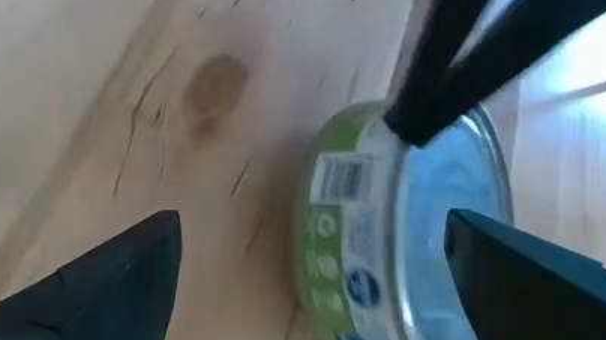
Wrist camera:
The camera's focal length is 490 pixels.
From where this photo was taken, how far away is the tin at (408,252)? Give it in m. 0.122 meters
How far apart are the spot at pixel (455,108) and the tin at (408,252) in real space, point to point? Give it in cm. 3.7 centimeters
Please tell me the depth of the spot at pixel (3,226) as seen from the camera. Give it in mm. 110 millimeters
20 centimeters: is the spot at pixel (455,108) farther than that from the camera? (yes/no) No
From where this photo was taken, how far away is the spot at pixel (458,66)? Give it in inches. 4.3 inches
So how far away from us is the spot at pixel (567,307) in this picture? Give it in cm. 7.2 centimeters
